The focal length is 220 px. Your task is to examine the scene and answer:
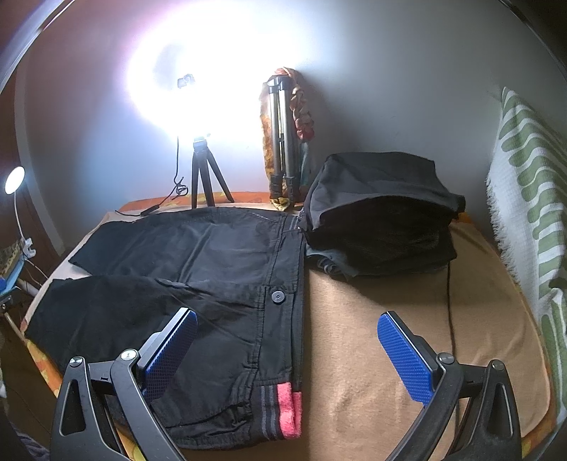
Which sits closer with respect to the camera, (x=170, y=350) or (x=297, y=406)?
(x=170, y=350)

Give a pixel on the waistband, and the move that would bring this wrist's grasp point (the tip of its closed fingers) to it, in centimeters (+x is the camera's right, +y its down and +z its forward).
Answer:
(298, 319), offset (1.4, 4.7, 11.1)

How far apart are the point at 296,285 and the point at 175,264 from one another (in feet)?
0.73

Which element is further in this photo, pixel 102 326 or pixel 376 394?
pixel 102 326

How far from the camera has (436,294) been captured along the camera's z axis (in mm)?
276

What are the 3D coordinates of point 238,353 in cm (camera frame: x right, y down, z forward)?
(-5.2, 12.0, 22.2)

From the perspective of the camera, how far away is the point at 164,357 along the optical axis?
7.1 centimetres

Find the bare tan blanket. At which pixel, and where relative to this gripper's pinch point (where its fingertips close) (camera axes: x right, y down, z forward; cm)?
[352,343], offset (7.9, 7.8, 10.5)

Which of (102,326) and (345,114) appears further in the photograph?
(345,114)

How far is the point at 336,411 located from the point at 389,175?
36.8 centimetres

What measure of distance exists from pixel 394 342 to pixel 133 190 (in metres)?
0.84

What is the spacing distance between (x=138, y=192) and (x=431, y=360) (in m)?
0.84

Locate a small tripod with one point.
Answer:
[204,177]

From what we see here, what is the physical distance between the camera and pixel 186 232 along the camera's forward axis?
432mm

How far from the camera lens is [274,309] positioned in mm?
263

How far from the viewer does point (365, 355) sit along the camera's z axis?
0.720 feet

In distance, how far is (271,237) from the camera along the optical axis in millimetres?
396

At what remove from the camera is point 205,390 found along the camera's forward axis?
0.592ft

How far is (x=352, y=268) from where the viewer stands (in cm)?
28.2

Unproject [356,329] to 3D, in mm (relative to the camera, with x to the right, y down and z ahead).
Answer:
(88, 103, 249)
